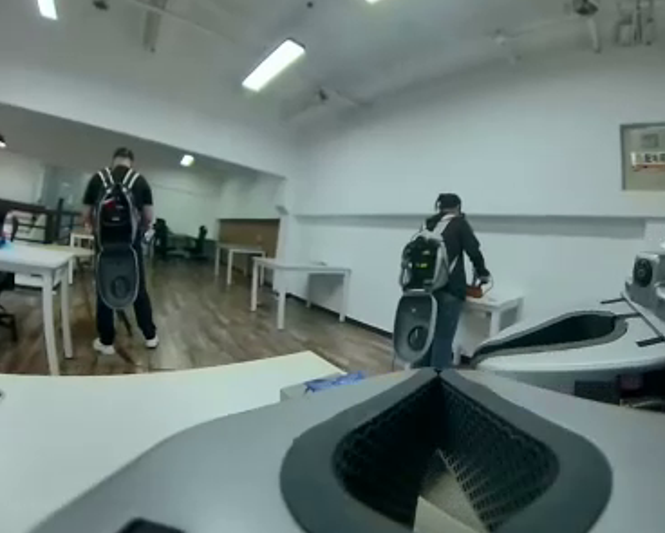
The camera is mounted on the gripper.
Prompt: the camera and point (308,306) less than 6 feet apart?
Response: Nope

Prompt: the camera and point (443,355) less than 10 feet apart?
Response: Yep

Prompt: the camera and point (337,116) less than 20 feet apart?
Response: Yep

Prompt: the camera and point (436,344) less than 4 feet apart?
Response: Nope

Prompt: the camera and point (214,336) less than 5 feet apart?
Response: Nope

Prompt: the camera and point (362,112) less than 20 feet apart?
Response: Yep

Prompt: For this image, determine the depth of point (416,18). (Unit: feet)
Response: 6.2 feet

